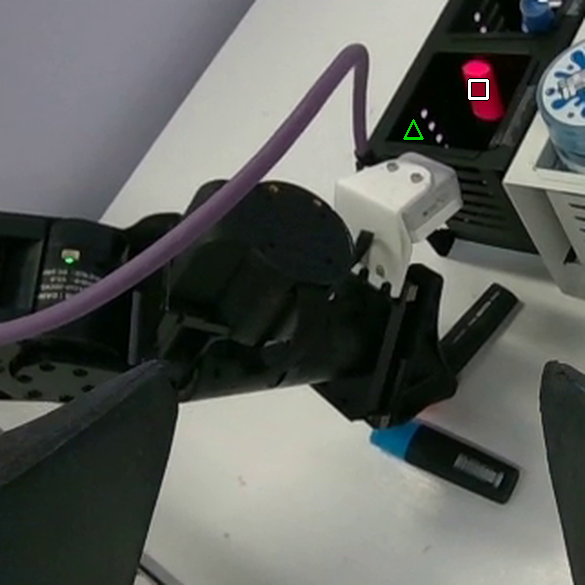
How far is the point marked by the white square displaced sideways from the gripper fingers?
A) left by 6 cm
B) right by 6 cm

B

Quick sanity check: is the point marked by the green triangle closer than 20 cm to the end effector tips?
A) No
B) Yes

A

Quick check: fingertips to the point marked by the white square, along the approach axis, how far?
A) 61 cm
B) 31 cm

B

